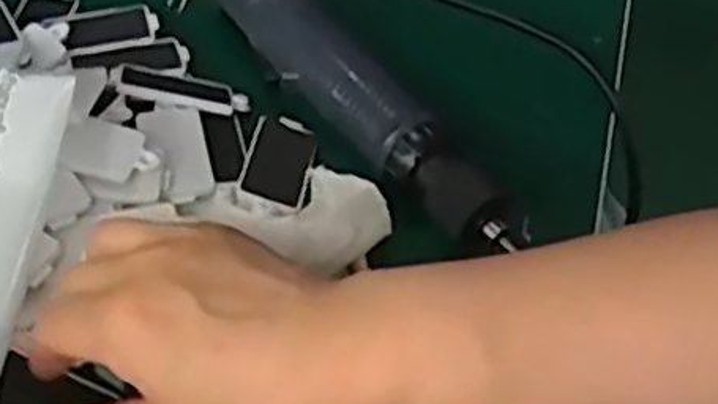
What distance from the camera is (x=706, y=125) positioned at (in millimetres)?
1829

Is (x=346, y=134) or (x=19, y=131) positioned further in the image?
(x=346, y=134)

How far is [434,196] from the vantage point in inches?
18.18

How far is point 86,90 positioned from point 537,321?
0.237 m

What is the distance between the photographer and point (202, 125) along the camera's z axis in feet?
1.610

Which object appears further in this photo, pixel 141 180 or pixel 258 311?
pixel 141 180

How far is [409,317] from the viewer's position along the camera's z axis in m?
0.330

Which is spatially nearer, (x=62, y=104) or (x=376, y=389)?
(x=376, y=389)

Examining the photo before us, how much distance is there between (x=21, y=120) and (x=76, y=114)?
3.5 centimetres

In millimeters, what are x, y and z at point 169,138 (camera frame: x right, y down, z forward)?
(-91, -31, 473)

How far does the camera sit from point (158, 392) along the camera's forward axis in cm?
33.4

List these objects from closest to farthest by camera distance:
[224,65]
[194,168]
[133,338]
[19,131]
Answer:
[133,338], [19,131], [194,168], [224,65]

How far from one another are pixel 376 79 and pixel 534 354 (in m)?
0.198

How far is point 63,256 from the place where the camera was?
0.417 meters

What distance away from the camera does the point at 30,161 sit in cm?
40.1

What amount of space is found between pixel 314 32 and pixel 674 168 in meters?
1.505

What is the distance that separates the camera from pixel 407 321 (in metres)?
0.331

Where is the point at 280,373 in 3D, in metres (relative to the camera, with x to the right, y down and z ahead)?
(-0.027, 0.059, 0.336)

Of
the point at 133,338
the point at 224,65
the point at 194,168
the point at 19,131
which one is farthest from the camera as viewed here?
the point at 224,65

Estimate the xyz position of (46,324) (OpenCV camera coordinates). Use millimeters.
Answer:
(-113, 44, 352)

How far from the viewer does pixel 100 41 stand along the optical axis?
53.6 cm

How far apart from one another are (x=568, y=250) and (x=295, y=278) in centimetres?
10.2

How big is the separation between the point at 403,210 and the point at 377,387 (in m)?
0.142
